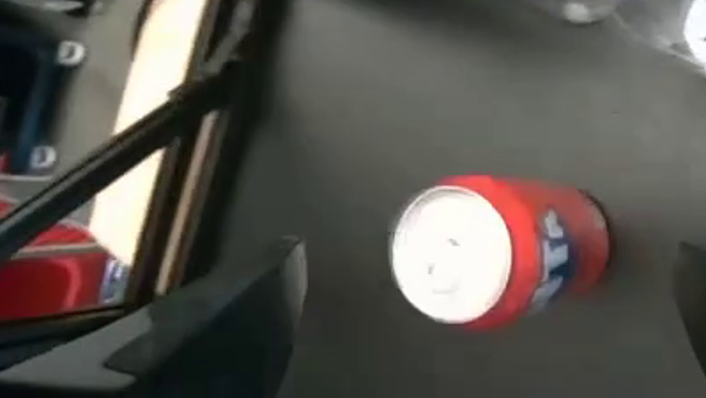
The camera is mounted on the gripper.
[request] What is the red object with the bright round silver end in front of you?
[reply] A drink can
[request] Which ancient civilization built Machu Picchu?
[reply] The Inca
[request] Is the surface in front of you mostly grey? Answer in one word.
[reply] Yes
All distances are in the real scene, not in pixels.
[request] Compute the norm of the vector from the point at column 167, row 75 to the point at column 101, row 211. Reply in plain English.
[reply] About 16.1 cm, straight-line.
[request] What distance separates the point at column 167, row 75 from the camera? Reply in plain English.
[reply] Its depth is about 53.4 cm.
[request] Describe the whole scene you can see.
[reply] A red can with a blue and white marking stands on a dark grey surface, its shiny silver top turned towards you. Dark gripper fingers reach in from the lower left and the right edge. On the left, past the edge of the surface, there is a blurry background with red, dark blue and pale areas, and something clear and shiny sits at the top right.
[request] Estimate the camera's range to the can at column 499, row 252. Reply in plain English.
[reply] 21.8 cm.
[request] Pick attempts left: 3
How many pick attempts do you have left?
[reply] You have 3 pick attempts left.
